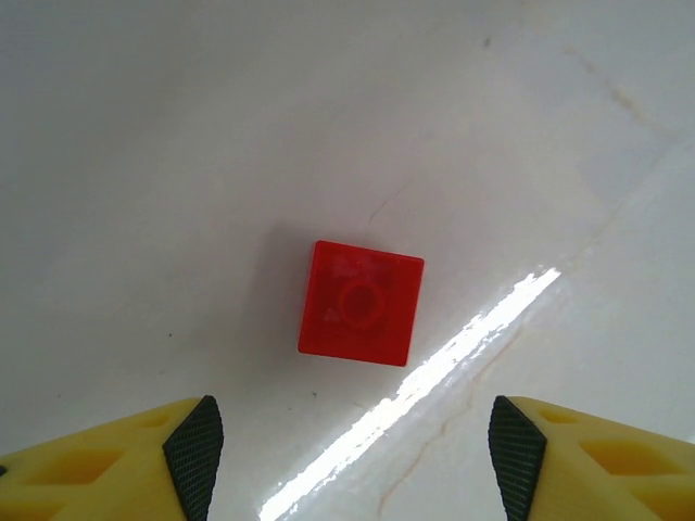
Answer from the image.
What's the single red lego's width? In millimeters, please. Approximately 32 mm.
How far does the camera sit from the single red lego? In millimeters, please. Looks like 122 mm.
